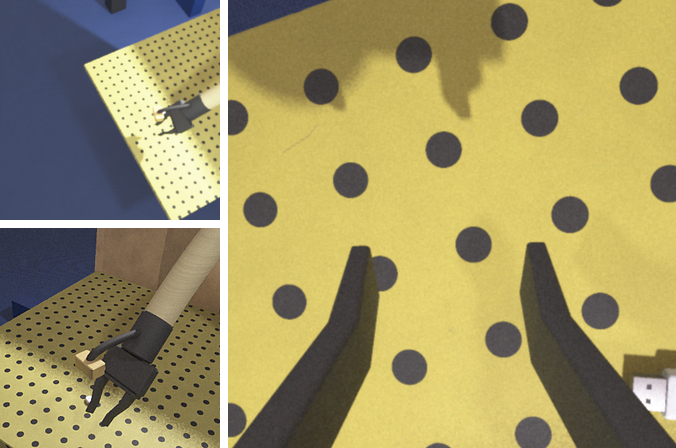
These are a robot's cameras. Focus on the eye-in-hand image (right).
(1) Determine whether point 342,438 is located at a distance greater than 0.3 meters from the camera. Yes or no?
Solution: no
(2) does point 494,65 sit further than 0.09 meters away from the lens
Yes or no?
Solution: yes
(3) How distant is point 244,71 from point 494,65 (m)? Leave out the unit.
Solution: 0.098
